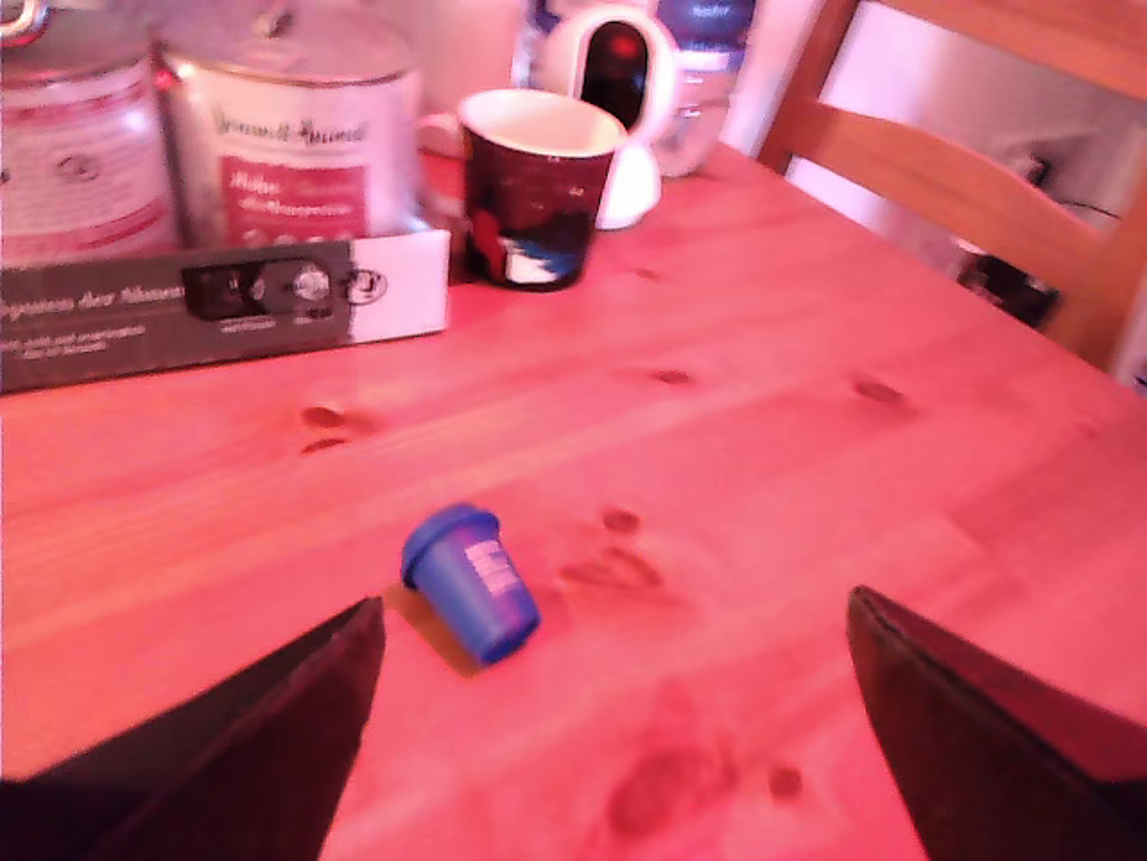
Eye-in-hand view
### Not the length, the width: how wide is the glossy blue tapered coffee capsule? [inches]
About 1in

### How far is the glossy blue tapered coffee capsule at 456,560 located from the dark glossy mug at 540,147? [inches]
About 10in

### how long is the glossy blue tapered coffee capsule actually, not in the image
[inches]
About 2in

